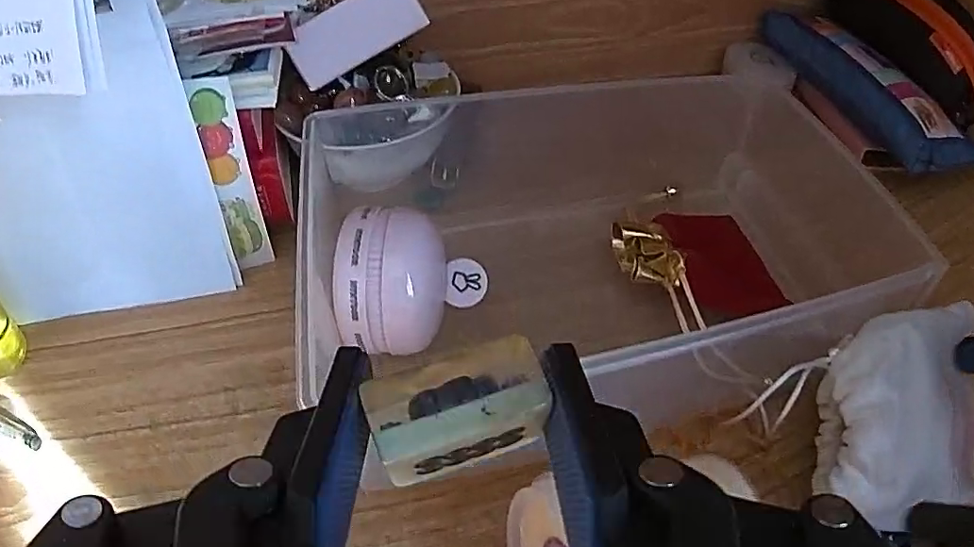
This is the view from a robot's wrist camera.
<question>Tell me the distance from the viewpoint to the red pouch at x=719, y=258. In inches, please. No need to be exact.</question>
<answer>10in.</answer>
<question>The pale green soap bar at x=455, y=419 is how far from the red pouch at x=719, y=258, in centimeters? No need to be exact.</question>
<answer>21cm.</answer>
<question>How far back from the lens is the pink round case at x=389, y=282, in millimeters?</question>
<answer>213mm.</answer>
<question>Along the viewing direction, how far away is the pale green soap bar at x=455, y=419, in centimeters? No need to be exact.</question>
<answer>10cm.</answer>
